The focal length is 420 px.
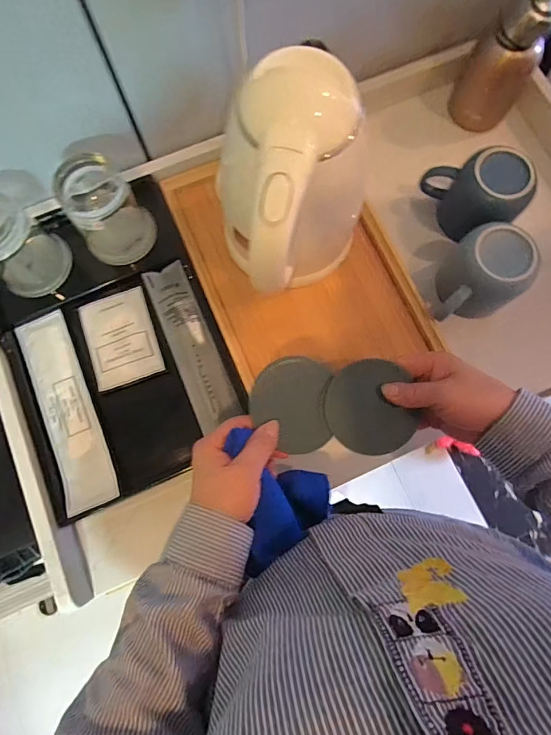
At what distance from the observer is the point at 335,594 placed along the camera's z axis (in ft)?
1.094

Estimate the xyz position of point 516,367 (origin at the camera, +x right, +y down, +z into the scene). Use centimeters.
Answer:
(30.9, 0.0, 53.4)

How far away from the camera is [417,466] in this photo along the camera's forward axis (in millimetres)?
1136

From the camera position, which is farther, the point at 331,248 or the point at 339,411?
the point at 331,248

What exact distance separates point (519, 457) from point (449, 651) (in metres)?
0.183

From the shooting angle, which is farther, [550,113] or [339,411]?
[550,113]

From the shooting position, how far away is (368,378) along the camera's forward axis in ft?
1.156

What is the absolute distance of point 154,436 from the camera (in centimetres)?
47.3

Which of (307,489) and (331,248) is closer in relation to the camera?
(307,489)

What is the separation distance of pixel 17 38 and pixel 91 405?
0.652 meters

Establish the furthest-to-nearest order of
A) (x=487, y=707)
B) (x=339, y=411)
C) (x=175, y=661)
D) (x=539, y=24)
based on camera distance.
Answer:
(x=539, y=24)
(x=339, y=411)
(x=175, y=661)
(x=487, y=707)

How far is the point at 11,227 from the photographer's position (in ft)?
1.287

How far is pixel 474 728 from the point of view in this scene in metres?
0.151

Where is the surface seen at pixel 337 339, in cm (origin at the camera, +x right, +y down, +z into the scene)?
(6.9, -3.1, 46.9)

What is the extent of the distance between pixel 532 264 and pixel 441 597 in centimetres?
33.6

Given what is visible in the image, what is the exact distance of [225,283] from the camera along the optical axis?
1.561 ft

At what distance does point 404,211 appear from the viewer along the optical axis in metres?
0.501

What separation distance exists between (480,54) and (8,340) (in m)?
0.593

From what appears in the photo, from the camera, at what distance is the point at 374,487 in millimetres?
1165

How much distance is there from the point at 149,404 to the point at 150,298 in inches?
4.68

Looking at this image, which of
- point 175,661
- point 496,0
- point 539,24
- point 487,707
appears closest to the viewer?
point 487,707

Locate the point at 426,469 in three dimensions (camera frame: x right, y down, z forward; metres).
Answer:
(0.408, 0.276, 1.126)
